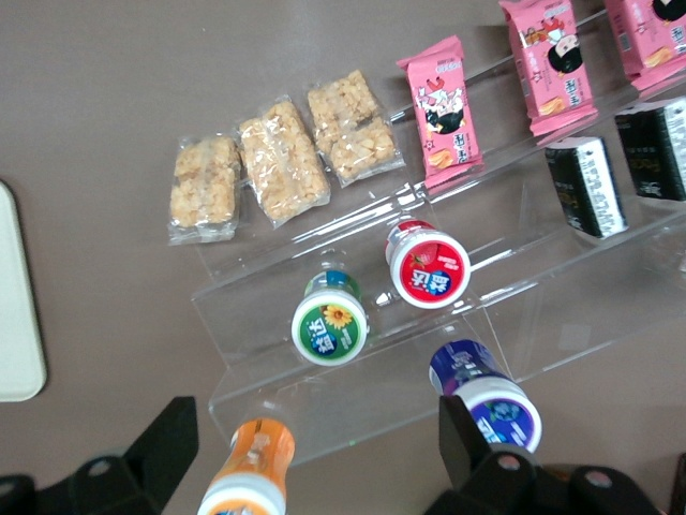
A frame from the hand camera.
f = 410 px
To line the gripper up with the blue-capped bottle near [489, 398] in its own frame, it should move 9.2 centimeters right and 4.0 centimeters down.
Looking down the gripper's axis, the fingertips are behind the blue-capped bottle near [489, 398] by 8.3 centimeters.
